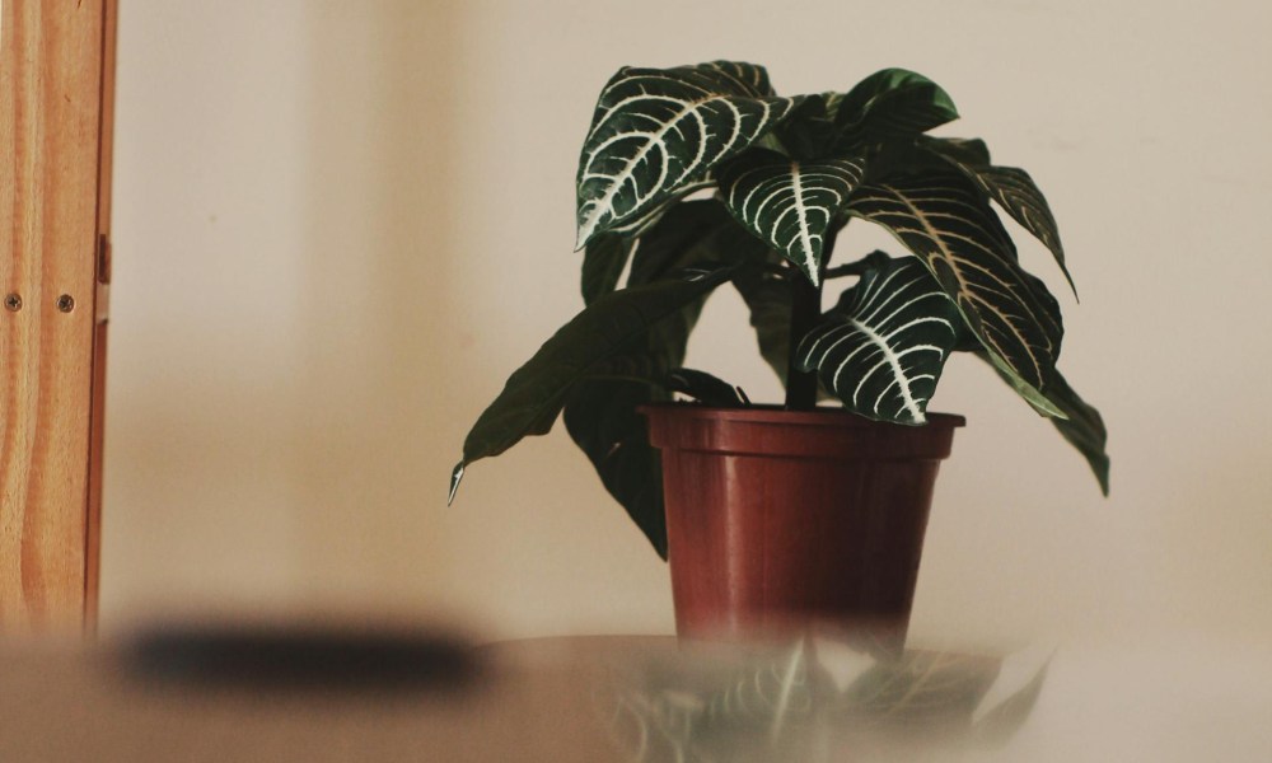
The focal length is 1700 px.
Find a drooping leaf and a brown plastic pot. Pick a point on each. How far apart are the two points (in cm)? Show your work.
Drooping leaf: pixel (649, 365), depth ≈ 75.5 cm
Brown plastic pot: pixel (794, 516), depth ≈ 66.0 cm
Offset in the image plane ≈ 8.1 cm
Depth offset = 75.5 − 66.0 = 9.5 cm
Distance = √(offset in the image plane² + depth offset²) = √(8.1² + 9.5²) = 12.5 cm
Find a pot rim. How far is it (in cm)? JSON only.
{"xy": [789, 415], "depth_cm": 65.6}
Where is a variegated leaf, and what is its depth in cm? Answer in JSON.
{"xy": [667, 135], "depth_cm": 62.2}
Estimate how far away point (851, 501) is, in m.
0.659
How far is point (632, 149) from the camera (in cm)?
61.9
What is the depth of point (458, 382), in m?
0.967
